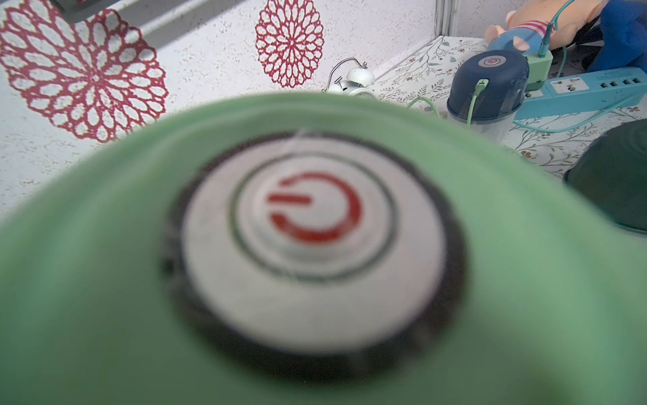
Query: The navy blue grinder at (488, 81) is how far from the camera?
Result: 29.2 cm.
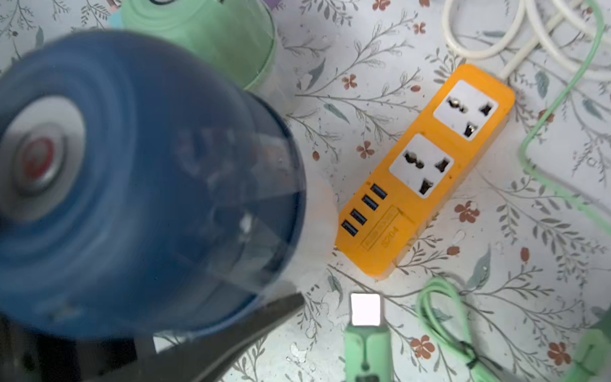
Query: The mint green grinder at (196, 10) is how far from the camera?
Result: 21.9 cm.
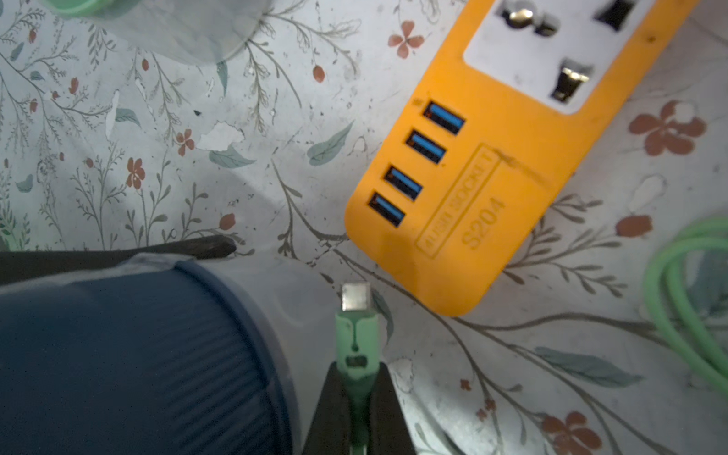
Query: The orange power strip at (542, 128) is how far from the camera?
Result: 8.2 cm.
